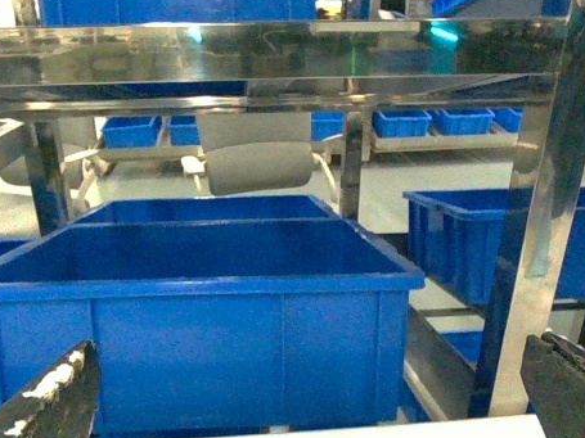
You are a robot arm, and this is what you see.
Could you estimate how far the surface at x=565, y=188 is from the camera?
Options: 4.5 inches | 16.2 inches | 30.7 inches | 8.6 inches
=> 16.2 inches
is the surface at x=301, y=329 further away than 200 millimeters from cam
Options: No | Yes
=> Yes
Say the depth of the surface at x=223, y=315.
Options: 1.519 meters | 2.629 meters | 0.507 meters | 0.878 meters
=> 0.507 meters
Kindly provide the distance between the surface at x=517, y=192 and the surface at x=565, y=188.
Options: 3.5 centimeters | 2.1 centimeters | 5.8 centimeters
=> 3.5 centimeters
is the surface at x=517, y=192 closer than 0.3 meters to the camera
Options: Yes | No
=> No
